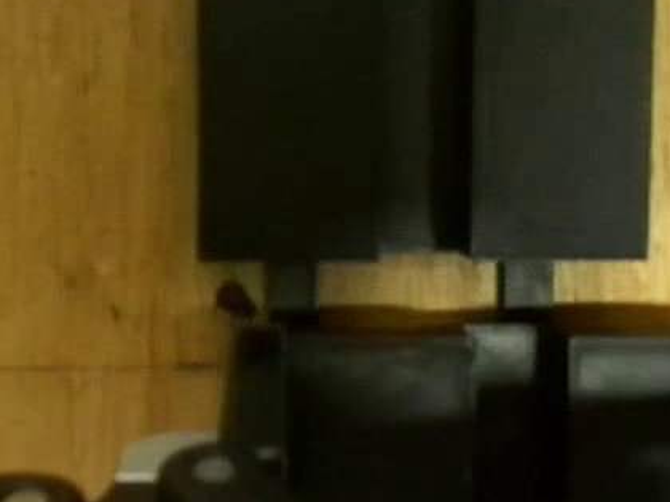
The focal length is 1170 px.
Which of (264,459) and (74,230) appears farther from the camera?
(74,230)

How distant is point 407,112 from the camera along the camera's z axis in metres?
0.16

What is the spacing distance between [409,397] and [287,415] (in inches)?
0.60

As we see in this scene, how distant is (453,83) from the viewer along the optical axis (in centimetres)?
16.1

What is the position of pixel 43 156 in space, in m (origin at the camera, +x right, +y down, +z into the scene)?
(-0.043, -0.014, 0.172)

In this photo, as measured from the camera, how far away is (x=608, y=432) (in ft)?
0.48

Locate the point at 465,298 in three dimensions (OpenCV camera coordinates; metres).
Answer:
(0.020, 0.007, 0.179)

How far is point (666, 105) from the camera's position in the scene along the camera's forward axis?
7.07 inches

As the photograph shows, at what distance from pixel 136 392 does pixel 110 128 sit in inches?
1.58

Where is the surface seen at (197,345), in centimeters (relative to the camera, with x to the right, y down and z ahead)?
(-2.1, 1.4, 17.7)

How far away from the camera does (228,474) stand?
119 mm

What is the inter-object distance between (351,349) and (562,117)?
4.4 centimetres

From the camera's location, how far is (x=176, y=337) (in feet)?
0.58

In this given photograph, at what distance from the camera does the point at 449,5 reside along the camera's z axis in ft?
0.53

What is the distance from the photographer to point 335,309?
0.17 m

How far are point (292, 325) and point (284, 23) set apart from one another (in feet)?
0.13

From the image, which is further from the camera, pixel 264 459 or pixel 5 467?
pixel 5 467

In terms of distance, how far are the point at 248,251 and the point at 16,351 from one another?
4.0cm

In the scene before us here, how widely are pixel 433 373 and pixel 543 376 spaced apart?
17mm

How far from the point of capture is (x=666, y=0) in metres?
0.18
